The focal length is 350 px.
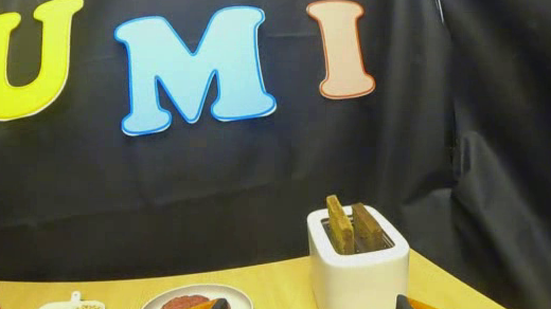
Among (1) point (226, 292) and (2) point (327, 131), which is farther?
(2) point (327, 131)

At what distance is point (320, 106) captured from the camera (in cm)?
86.5

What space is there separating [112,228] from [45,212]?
0.188 m

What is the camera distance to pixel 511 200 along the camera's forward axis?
758mm

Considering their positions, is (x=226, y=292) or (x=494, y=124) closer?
(x=226, y=292)

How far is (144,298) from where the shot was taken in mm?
592

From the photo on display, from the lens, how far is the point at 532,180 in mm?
693

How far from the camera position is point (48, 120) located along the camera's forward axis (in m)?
0.674

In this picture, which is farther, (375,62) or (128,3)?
(375,62)

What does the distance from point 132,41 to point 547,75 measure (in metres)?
0.991

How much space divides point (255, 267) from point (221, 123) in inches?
15.01

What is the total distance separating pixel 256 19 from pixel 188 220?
1.919 feet

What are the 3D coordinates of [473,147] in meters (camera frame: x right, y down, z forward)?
(0.556, -0.025, 0.856)

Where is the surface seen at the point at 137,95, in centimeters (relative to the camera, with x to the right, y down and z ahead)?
(-32.4, -15.4, 74.2)

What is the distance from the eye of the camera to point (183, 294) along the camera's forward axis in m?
0.581

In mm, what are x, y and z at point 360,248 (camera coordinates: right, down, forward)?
(118, 150, 456)

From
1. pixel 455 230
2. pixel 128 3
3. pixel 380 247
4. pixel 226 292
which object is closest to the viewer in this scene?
pixel 380 247

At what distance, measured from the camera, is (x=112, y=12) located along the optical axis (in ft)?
2.296

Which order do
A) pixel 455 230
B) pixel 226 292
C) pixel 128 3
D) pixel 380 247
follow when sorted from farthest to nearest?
1. pixel 455 230
2. pixel 128 3
3. pixel 226 292
4. pixel 380 247

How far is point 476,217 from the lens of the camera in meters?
0.820

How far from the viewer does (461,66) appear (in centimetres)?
86.4

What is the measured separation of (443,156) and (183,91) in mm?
733

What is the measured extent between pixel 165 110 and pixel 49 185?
1.178 feet
